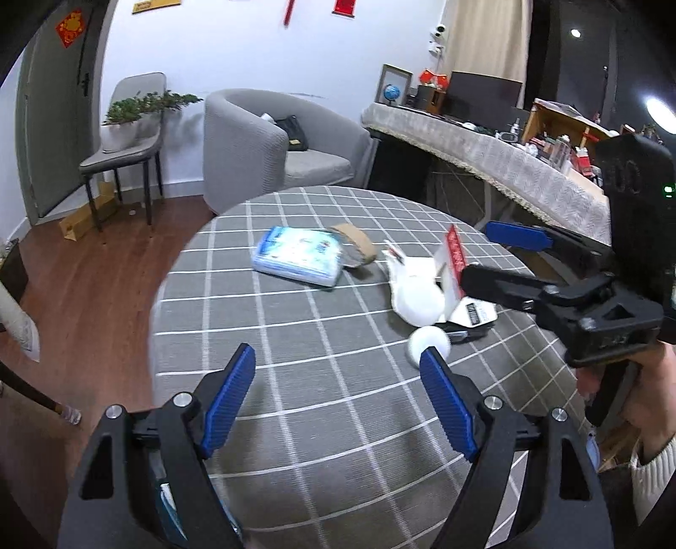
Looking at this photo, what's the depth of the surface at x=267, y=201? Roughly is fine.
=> 32 cm
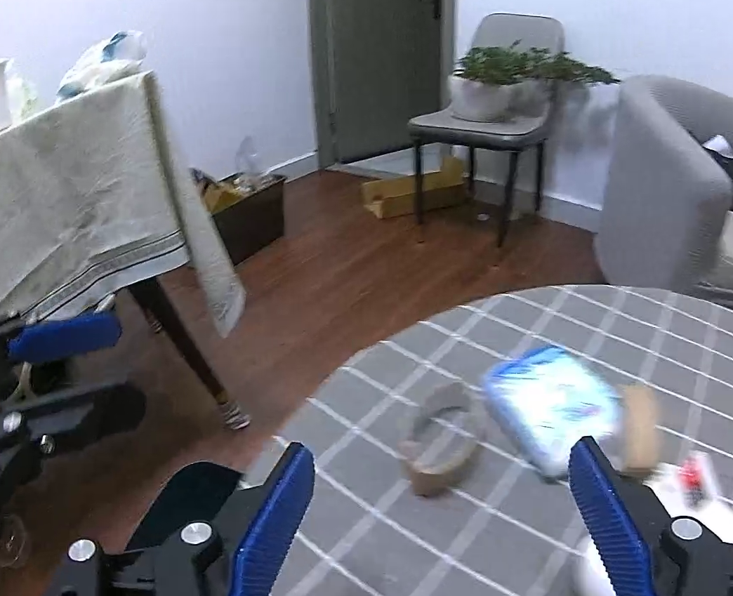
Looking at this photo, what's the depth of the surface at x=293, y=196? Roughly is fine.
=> 206 cm
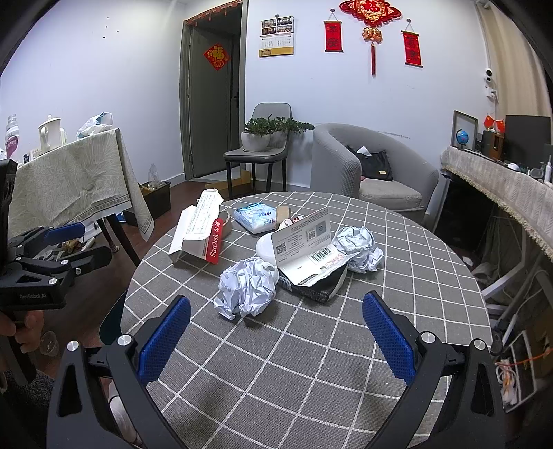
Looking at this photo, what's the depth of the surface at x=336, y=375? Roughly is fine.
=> 13 cm
